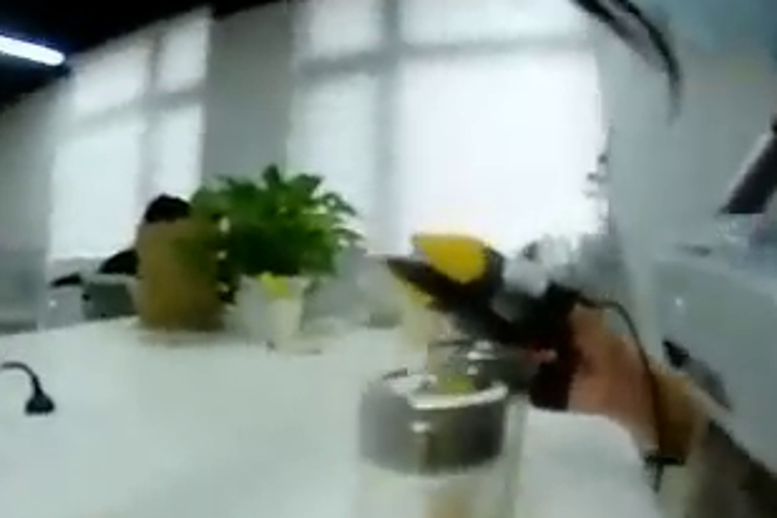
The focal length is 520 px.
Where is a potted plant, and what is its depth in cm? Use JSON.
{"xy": [280, 227], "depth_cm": 106.4}
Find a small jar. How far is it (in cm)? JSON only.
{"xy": [431, 428], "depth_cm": 17.1}
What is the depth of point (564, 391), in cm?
37.3
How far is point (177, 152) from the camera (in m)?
3.326
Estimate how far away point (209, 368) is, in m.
0.787
